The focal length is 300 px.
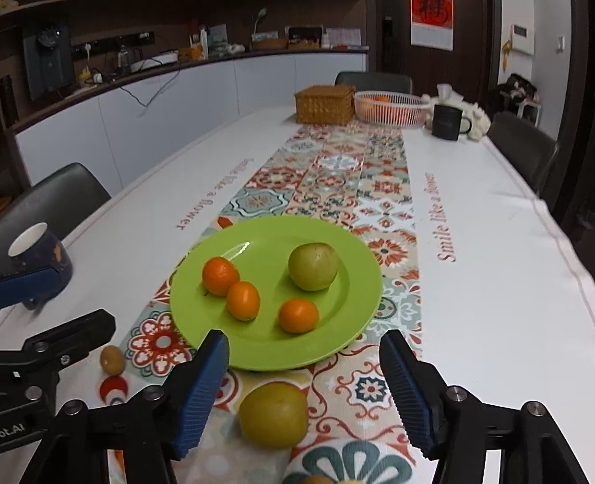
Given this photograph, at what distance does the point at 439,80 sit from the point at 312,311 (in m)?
2.350

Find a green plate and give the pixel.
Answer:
(348, 323)

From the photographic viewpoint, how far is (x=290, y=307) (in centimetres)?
25.1

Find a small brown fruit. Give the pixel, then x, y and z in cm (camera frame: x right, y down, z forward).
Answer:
(112,358), at (-17.2, 10.5, 21.9)

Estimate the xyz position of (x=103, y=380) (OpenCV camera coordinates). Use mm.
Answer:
(-192, 132, 221)

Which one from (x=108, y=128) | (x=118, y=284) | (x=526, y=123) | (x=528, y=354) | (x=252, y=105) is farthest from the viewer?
(x=252, y=105)

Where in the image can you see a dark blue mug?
[41,250]

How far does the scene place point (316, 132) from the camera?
77.9 centimetres

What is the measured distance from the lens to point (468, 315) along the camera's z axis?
26.5cm

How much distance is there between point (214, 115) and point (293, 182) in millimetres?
1435

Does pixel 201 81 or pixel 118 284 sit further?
pixel 201 81

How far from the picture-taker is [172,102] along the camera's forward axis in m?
1.281

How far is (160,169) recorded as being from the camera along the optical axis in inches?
25.55

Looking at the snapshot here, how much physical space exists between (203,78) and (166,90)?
34.2cm

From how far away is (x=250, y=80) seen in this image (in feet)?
5.992

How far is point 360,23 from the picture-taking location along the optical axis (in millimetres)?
1637

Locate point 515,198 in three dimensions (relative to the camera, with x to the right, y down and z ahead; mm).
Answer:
(426, -92, 462)

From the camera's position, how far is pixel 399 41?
1771 millimetres

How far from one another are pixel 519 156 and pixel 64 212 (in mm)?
1092

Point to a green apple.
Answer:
(313,265)

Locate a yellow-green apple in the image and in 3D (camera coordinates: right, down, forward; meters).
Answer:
(274,414), at (-0.015, 0.108, 0.163)

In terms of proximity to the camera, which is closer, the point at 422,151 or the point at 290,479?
the point at 290,479
